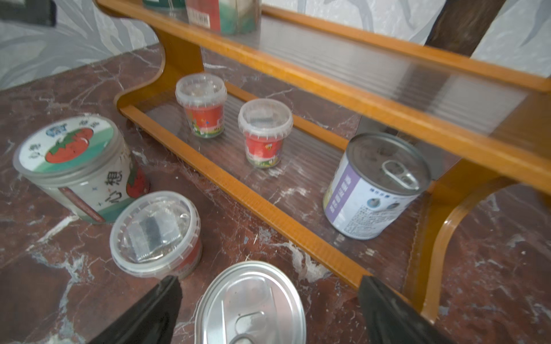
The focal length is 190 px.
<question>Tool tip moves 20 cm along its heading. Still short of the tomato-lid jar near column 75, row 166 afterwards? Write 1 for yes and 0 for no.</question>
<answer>0</answer>
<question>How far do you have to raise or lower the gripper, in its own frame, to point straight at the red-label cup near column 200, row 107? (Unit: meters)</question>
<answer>Up by 0.047 m</answer>
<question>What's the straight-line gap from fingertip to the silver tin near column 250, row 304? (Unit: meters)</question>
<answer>Approx. 0.061 m</answer>
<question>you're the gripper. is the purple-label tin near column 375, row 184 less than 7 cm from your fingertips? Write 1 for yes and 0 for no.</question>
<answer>0</answer>
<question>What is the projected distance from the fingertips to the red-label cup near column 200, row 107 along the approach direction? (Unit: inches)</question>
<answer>Approx. 8.1 in</answer>
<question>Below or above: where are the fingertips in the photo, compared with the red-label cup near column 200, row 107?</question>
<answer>Below</answer>
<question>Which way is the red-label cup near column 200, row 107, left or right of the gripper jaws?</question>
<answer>Left</answer>
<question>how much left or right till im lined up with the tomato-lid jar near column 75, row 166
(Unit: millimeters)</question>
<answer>Left by 176 mm</answer>
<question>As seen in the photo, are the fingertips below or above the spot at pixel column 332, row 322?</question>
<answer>Above</answer>
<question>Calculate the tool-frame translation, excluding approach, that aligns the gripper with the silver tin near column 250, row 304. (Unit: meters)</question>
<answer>Left by 0.014 m; down by 0.055 m</answer>
